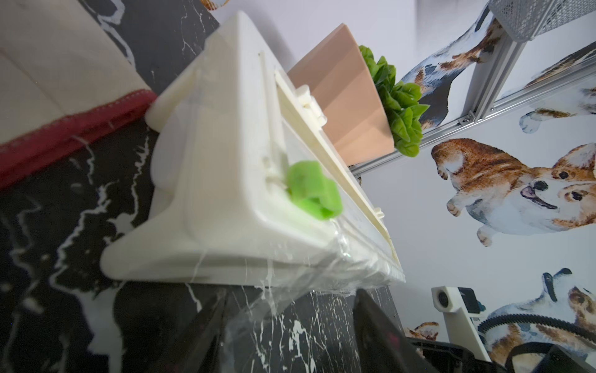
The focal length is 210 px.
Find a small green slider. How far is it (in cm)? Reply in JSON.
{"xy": [314, 190], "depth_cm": 5.9}
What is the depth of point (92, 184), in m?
0.080
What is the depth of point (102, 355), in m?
0.067
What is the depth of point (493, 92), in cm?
52.8
